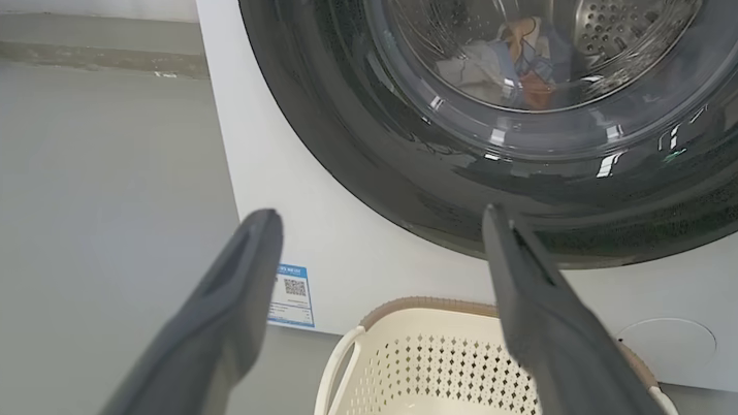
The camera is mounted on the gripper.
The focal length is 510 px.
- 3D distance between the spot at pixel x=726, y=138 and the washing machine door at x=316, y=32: 31.1 cm
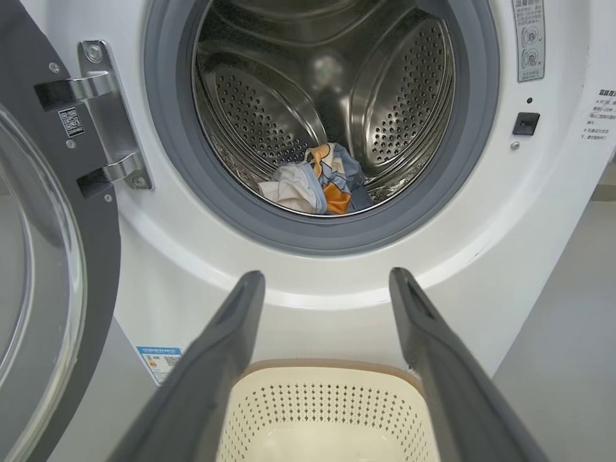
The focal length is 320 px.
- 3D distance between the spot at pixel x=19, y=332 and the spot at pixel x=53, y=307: 2.4 cm
